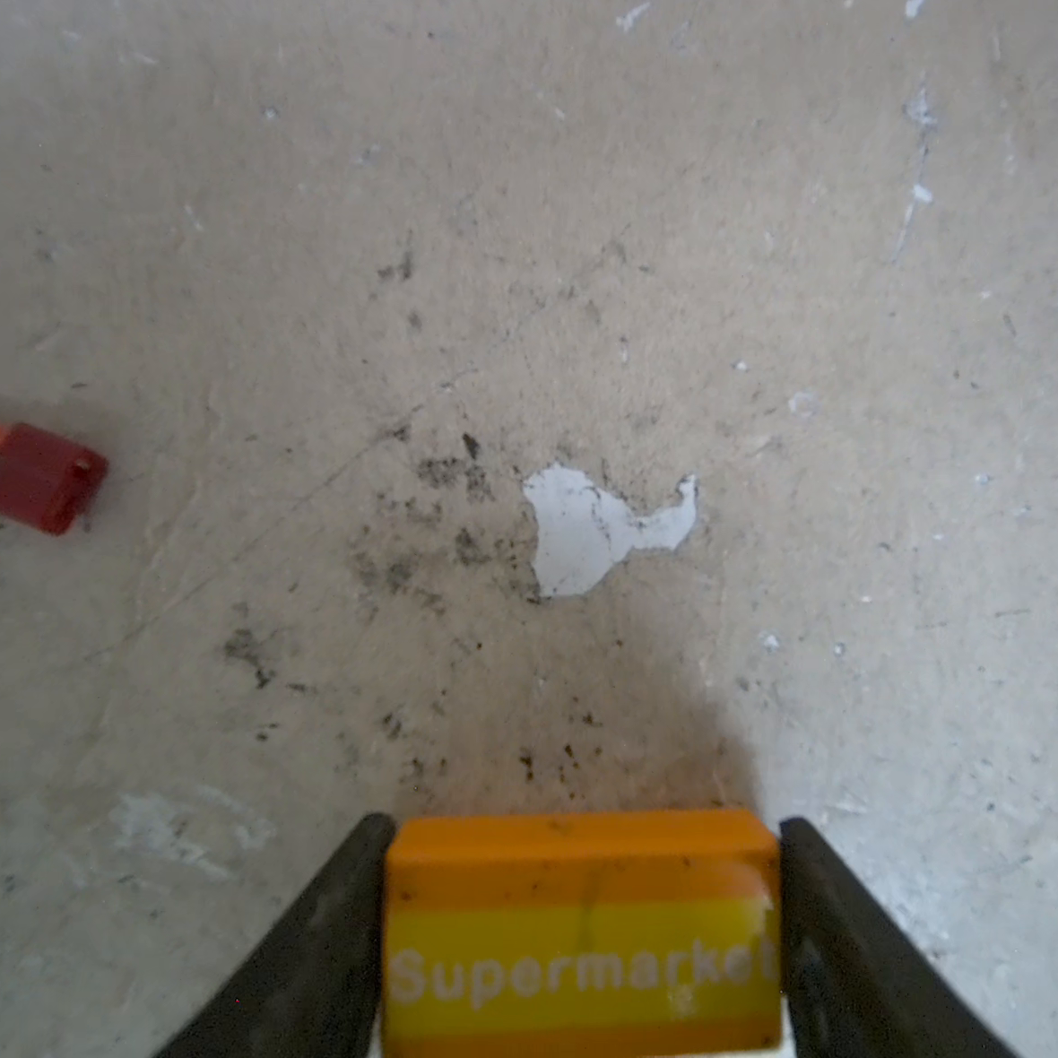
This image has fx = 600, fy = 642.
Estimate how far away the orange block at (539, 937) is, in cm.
8.1
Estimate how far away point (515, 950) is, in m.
0.080
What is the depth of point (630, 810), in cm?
10.2
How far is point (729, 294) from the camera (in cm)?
10.9
